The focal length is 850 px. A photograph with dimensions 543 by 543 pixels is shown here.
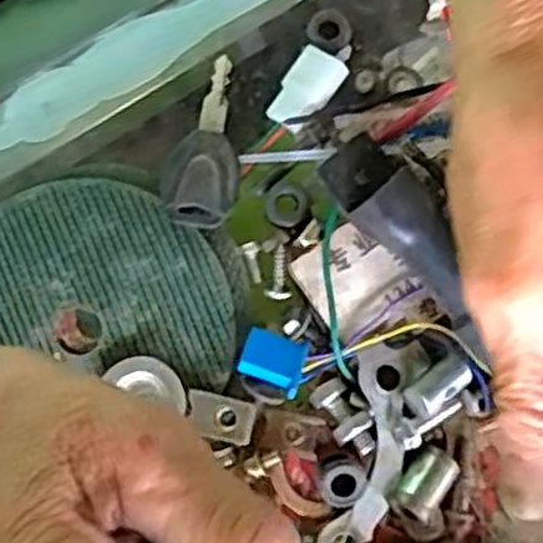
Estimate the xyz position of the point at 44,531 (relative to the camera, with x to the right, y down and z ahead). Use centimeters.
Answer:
(-4.5, 5.1, 17.2)

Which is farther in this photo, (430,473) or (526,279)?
(430,473)

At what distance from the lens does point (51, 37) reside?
41.9 centimetres

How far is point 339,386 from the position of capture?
29.0cm

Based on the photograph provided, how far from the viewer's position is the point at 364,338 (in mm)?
292

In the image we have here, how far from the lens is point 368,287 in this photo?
0.296m

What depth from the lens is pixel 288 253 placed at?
0.294 m

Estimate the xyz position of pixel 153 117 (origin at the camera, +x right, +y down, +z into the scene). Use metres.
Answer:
(-0.043, -0.056, 0.306)

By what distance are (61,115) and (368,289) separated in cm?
12.9

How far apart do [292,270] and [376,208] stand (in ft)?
0.123

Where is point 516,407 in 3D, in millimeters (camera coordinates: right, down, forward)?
(61, 34, 220)

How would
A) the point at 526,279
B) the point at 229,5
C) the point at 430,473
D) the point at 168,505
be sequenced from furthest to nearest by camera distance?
the point at 229,5, the point at 430,473, the point at 526,279, the point at 168,505

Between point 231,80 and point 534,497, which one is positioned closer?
point 534,497

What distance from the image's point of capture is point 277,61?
0.309m

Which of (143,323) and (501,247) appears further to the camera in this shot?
(143,323)

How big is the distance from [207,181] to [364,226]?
56 mm

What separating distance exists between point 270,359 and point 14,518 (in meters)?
0.126

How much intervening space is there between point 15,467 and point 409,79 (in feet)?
0.650

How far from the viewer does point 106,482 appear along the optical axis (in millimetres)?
184

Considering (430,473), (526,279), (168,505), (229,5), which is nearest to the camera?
(168,505)

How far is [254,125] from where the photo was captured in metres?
0.307

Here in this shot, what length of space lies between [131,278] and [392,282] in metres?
0.091

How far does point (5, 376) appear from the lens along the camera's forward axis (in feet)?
0.660
